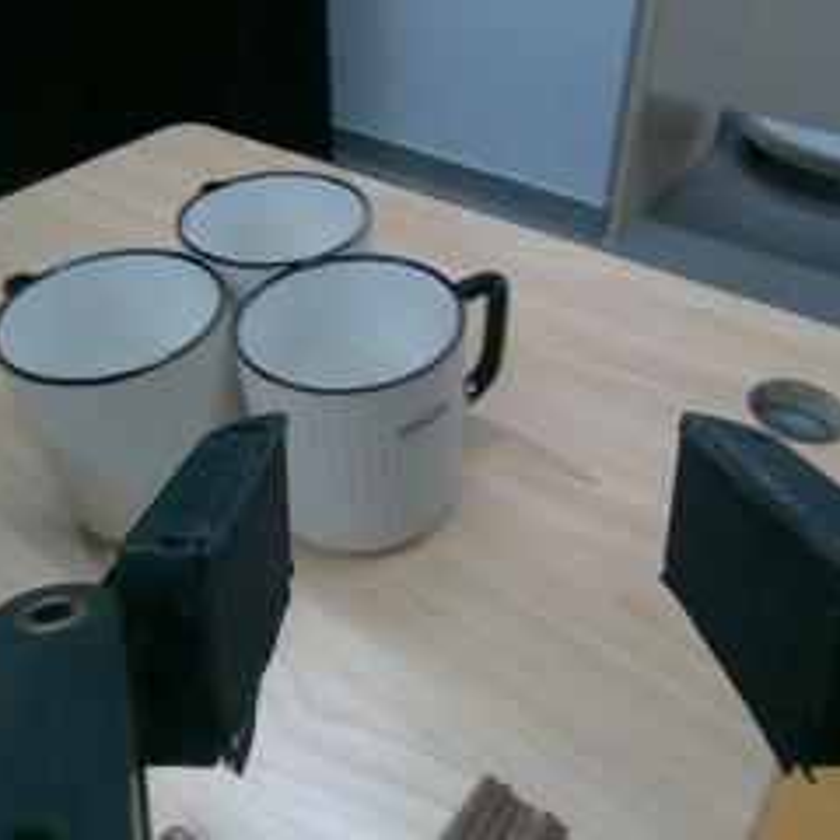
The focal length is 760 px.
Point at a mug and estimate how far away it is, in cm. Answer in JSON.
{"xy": [351, 330], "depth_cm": 32.3}
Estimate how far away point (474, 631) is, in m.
0.29
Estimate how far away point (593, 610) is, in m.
0.30
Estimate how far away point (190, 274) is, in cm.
31.2
